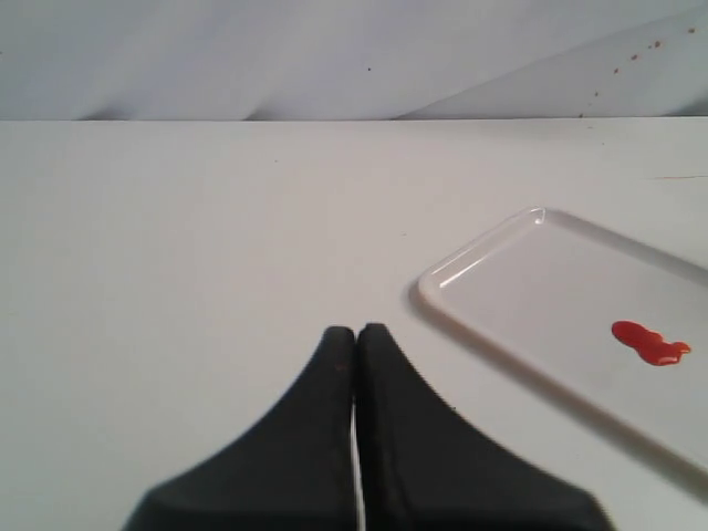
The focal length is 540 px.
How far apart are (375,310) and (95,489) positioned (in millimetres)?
205

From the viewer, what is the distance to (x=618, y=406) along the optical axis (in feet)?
1.067

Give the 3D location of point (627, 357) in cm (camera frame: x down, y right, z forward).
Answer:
(7.7, 18.1, 36.0)

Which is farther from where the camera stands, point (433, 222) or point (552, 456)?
point (433, 222)

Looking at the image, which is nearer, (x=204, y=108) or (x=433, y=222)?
(x=433, y=222)

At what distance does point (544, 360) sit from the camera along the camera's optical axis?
359 mm

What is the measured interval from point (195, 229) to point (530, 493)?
466mm

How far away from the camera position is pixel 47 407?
0.331m

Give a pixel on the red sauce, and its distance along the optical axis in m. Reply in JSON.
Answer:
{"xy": [649, 342], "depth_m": 0.372}

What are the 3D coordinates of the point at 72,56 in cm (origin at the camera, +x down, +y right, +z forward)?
(-21.8, -33.1, 65.1)

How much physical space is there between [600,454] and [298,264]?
253 mm

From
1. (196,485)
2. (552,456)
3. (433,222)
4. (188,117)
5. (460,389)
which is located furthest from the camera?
(188,117)

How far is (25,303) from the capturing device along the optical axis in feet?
1.350

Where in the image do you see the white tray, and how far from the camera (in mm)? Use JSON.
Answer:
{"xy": [486, 250], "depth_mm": 464}

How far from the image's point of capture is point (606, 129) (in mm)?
688

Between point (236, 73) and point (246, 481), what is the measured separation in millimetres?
660

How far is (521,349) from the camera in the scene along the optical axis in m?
0.366

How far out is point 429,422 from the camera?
80mm

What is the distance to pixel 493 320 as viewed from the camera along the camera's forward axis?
39.2 cm
